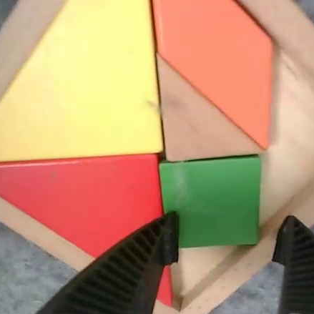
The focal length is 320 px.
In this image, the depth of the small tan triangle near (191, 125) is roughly eleven centimetres.
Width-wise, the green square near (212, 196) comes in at four centimetres.
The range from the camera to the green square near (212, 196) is twelve centimetres.
